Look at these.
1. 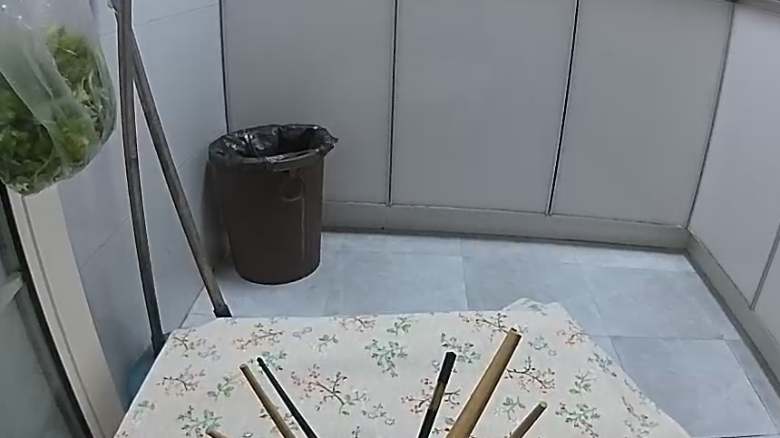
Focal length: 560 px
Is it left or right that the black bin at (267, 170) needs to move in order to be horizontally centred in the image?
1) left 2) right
2
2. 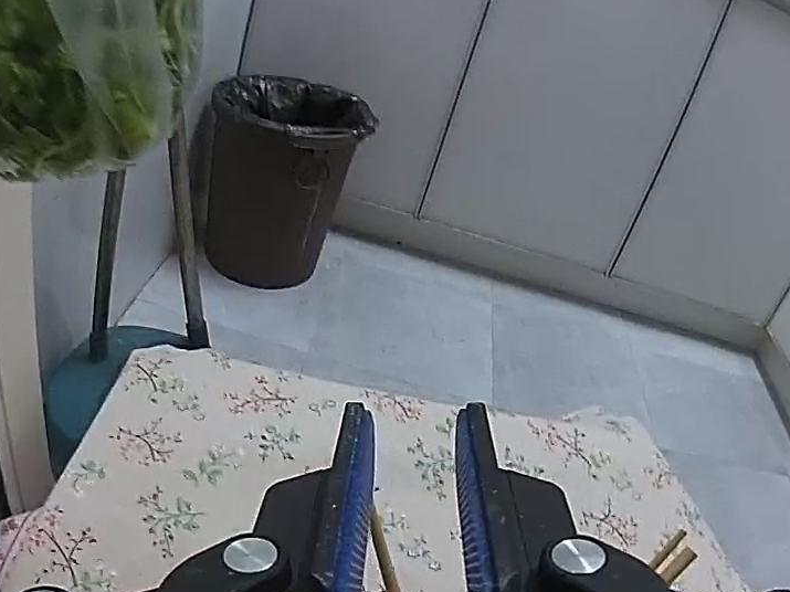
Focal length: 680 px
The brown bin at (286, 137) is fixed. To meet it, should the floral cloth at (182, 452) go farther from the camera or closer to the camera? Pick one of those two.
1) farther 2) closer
1
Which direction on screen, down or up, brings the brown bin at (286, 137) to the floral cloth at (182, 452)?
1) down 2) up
1
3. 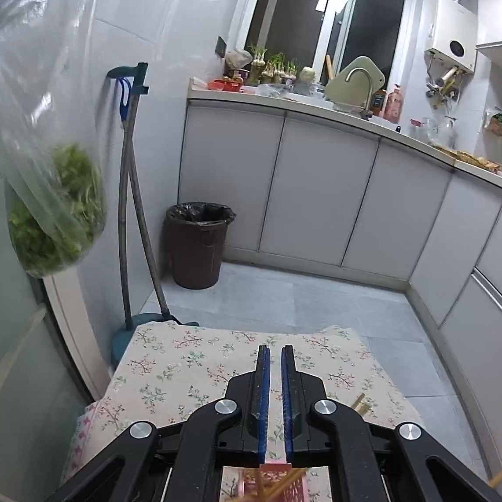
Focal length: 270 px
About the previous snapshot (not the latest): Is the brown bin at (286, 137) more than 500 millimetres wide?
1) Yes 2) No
2
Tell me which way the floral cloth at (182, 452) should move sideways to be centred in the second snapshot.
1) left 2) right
2
